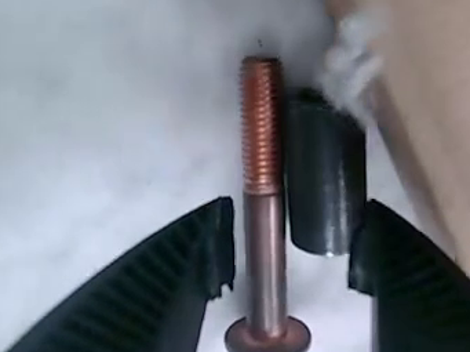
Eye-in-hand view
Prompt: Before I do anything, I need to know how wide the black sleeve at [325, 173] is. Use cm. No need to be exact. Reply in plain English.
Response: My estimate is 2 cm.

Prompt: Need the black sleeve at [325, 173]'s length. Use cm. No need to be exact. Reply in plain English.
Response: Best guess, 3 cm.

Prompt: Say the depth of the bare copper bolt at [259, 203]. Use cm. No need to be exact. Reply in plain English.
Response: Maybe 13 cm.

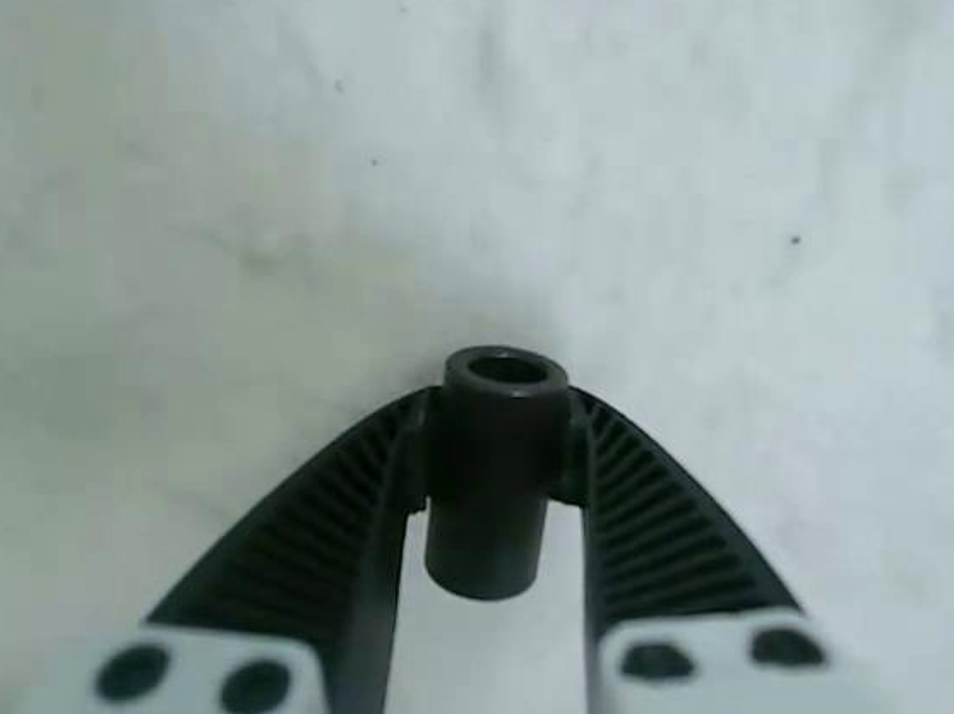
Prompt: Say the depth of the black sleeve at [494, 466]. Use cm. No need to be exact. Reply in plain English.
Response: Maybe 11 cm.

